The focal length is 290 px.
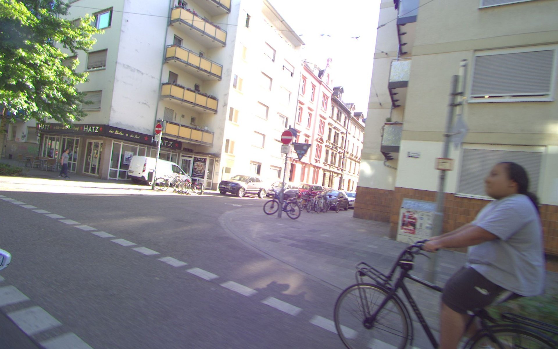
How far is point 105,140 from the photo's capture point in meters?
18.6

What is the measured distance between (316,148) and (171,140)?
22012 mm

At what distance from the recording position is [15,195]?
9.05 m

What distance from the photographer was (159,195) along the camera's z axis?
14.8 meters

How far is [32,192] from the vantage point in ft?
33.9

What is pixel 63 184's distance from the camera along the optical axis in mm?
14116

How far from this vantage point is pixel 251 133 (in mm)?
26864

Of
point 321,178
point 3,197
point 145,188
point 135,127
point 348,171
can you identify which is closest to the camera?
point 3,197

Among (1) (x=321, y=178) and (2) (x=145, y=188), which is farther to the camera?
(1) (x=321, y=178)

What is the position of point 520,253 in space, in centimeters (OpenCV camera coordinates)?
(174, 50, 208)

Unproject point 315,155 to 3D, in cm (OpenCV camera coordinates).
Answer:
(490, -355, 3994)

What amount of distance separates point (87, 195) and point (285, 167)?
23.0 m

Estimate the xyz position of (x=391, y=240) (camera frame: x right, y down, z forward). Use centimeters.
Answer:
(358, 179, 923)

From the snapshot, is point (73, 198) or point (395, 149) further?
point (395, 149)

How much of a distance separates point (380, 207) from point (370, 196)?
80 cm

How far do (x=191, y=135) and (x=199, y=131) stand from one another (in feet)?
2.83

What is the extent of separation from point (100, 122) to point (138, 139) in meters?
2.49

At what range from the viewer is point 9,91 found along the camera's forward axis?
551 inches

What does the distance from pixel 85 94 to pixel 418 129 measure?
1898cm

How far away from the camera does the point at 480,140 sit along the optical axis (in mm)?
8485

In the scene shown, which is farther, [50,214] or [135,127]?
[135,127]

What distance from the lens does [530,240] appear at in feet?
6.37

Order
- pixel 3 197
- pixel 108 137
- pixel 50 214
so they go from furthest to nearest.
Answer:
pixel 108 137
pixel 3 197
pixel 50 214
